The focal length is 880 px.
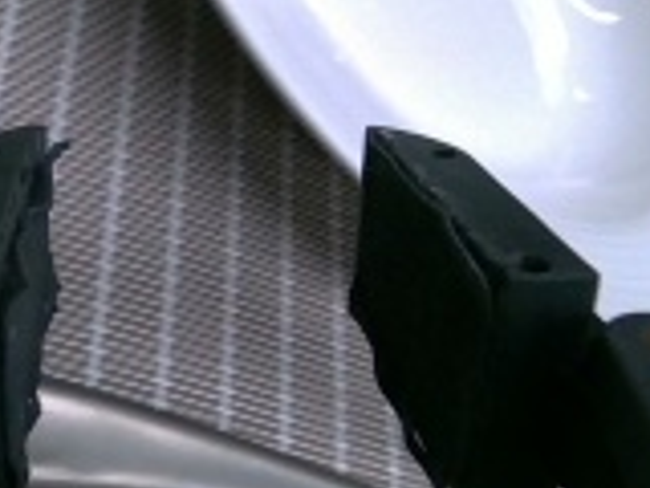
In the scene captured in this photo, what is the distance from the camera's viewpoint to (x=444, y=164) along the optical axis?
0.097 meters

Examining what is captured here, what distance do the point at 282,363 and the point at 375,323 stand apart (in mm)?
66

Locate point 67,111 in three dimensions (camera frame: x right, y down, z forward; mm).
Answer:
(-47, -24, 154)

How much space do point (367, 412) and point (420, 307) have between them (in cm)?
8.8

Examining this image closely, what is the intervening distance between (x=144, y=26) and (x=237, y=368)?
2.78 inches

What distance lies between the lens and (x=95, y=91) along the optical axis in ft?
0.525

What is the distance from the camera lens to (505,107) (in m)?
0.238

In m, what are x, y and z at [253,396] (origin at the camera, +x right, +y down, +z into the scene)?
(-0.013, 0.027, 0.160)

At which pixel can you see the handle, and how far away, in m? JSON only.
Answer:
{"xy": [249, 481], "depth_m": 0.145}

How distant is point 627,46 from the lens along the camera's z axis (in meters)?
0.266

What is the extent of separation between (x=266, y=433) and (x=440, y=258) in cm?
8.1

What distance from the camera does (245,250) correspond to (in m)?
0.171

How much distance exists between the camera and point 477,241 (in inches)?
3.28

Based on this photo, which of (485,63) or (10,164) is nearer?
(10,164)

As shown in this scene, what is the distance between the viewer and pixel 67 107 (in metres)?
0.155

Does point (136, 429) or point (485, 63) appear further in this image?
point (485, 63)

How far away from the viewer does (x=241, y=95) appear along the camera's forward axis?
0.185 m

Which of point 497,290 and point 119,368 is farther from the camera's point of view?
point 119,368
